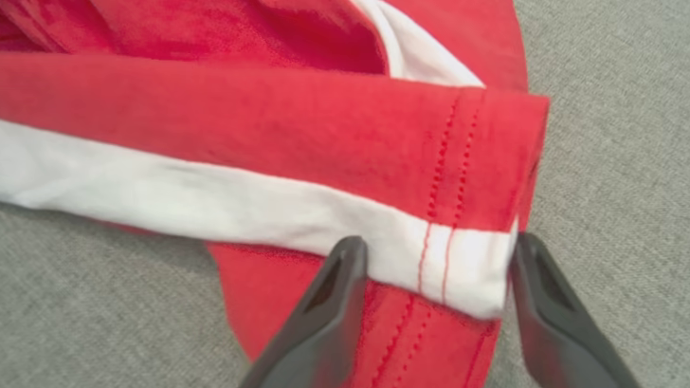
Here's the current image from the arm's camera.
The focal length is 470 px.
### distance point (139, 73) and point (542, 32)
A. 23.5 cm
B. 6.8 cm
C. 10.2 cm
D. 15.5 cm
D. 15.5 cm

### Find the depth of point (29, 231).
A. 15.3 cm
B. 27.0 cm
A. 15.3 cm

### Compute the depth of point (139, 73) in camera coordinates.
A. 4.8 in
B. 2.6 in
A. 4.8 in

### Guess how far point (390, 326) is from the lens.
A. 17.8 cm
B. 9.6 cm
B. 9.6 cm

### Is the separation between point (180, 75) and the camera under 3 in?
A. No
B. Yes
A. No

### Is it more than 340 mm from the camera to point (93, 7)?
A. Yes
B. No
B. No

